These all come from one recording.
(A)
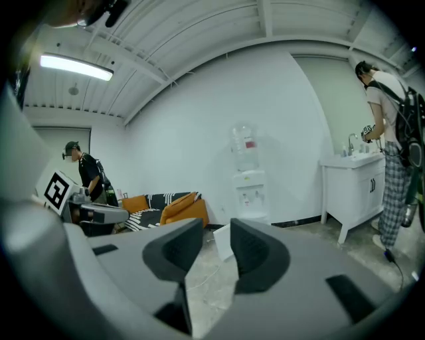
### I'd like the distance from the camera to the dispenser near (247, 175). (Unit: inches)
33.1 inches

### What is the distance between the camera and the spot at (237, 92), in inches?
45.4 inches

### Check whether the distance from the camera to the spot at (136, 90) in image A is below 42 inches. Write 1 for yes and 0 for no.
0

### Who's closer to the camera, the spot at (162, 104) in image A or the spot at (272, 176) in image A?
The spot at (272, 176) in image A

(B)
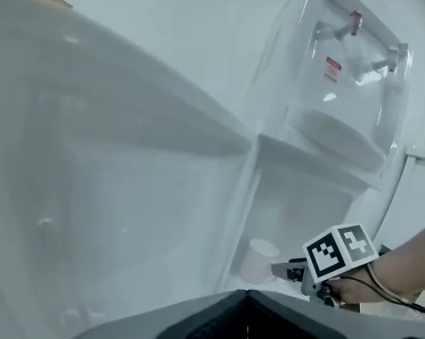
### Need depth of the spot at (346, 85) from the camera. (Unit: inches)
10.2 inches

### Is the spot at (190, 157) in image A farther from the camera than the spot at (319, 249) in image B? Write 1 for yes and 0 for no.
1

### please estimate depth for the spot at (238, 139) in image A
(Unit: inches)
35.9 inches

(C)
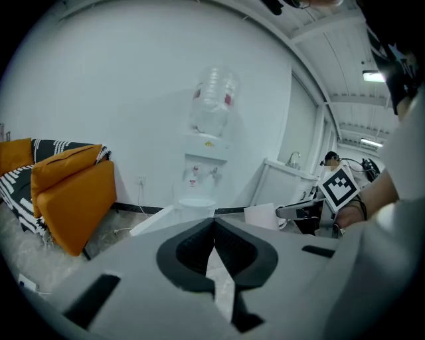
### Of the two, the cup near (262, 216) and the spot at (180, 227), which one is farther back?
The cup near (262, 216)

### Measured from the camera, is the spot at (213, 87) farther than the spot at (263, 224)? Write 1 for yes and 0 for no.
1

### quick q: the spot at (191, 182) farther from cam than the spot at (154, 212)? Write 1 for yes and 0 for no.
0

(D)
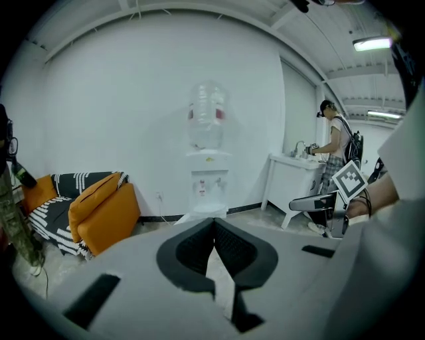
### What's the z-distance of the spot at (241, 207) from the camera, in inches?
50.3 inches

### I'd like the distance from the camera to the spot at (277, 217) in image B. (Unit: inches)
12.3 inches

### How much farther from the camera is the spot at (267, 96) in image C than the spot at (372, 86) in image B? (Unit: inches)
26.1 inches

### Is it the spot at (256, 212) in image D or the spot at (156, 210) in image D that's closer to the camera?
The spot at (156, 210) in image D

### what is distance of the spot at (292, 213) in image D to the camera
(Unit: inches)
35.4 inches

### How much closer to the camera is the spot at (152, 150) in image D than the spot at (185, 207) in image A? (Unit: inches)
11.9 inches

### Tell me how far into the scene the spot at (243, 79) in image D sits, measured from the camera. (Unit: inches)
33.2 inches

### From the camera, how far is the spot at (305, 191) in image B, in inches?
11.7 inches

